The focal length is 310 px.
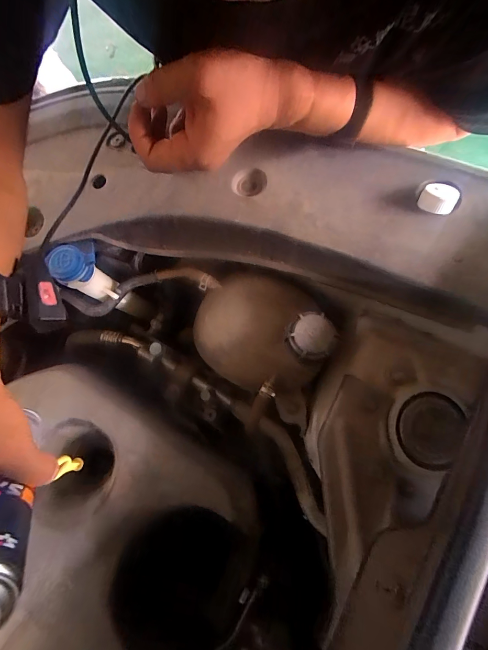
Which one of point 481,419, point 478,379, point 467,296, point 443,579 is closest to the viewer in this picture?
point 443,579

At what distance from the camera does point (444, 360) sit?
0.347 meters

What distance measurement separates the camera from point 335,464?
12.96 inches

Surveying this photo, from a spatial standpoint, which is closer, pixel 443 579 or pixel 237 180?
pixel 443 579

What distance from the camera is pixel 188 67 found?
8.77 inches

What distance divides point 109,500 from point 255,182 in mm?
385

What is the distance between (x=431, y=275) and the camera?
0.979 feet

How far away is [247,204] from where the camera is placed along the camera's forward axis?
0.351m

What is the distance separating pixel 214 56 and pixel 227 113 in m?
0.035

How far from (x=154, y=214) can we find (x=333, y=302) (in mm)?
255

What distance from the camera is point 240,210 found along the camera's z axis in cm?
35.1

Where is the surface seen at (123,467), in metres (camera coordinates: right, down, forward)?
(-0.132, 0.155, 0.336)

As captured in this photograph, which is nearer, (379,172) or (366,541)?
(366,541)

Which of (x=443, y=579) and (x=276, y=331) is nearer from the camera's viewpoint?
(x=443, y=579)

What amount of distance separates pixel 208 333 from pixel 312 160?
0.239m

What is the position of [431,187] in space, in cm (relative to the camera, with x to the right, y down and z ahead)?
(19.3, -14.2, 31.5)

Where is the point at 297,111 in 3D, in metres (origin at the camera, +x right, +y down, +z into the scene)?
(0.047, -0.188, 0.271)

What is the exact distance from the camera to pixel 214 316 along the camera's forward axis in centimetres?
38.6

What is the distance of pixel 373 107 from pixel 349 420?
0.317m

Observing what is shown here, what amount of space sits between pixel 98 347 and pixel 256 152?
18.76 inches

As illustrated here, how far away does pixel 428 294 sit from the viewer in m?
0.305

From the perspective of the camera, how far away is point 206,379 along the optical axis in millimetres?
489

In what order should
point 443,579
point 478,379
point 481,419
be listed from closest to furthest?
point 443,579, point 481,419, point 478,379
